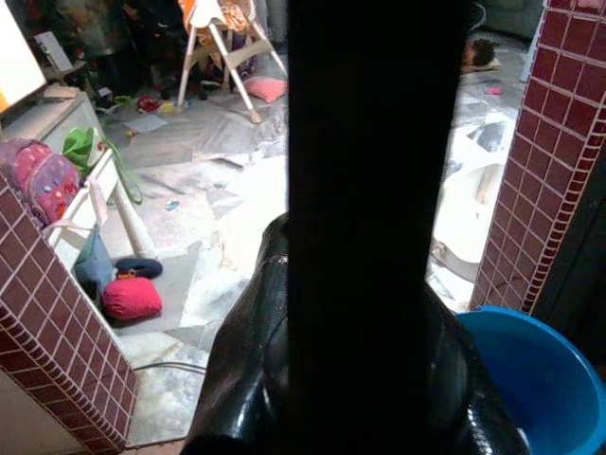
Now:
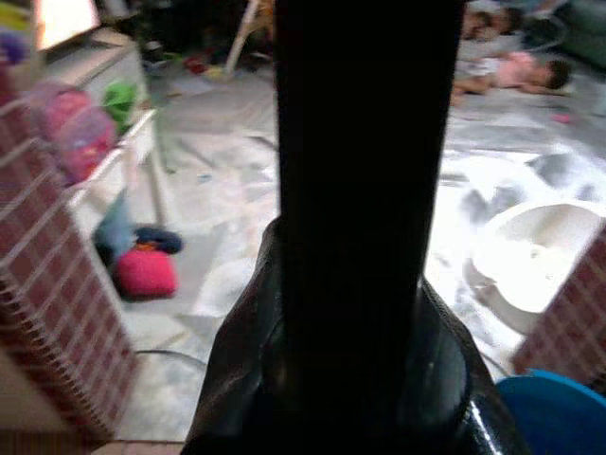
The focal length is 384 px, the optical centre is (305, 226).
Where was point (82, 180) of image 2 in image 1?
[56, 220]
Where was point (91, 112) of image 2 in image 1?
[54, 160]
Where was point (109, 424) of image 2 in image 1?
[118, 434]
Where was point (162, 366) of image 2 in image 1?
[160, 376]
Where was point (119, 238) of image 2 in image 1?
[100, 272]
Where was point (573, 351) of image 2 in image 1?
[507, 283]
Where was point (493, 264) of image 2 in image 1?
[444, 229]
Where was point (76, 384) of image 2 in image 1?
[78, 399]
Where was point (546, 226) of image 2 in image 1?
[483, 185]
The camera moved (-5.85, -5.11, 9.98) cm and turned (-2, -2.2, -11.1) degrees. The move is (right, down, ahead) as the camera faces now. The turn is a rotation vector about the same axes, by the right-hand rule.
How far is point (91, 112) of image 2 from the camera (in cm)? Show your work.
In image 1: (54, 160)
Lens distortion: small
Without the rotation = (54, 160) rotated by (2, 2.2, 11.1) degrees = (91, 103)
Shift in y = 103 - 112 = -9 px, too small to triangulate
Estimated depth ≈ 79.6 cm
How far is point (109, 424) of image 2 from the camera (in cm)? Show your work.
In image 1: (118, 434)
Lens distortion: small
Without the rotation = (118, 434) rotated by (2, 2.2, 11.1) degrees = (105, 377)
Shift in y = 377 - 424 = -47 px
Pixels from centre = 377 - 226 = 151 px
Depth = (focal length × move down - pixels from centre × move ahead) / shift = (384 × (-5.11) - 151 × 9.98) / (-47) = (-1962.24 - 1506.98) / (-47) = -3469.22 / (-47) = 73.8 cm
